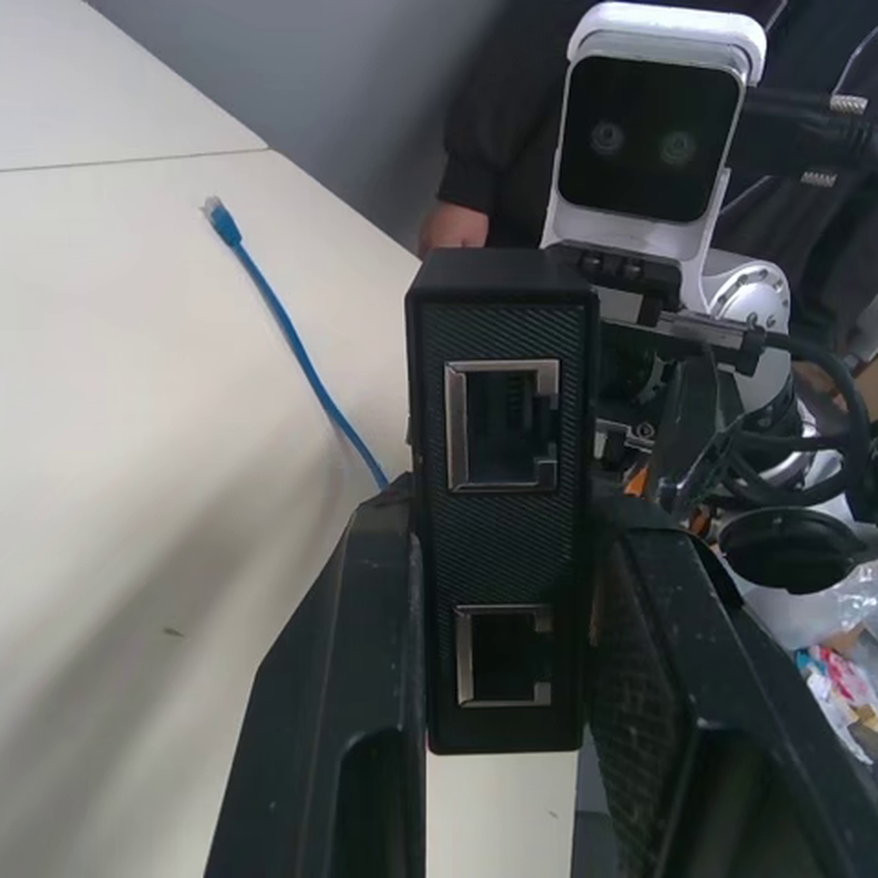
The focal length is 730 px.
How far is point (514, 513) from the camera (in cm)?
8.2
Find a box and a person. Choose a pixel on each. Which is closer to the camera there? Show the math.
Box: pixel (500, 494), depth ~ 8.2 cm
Person: pixel (492, 110), depth ~ 79.7 cm
Compare the depths: 8.2 < 79.7
Closer to the camera: box
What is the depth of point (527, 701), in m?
0.09
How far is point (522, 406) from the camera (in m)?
0.08
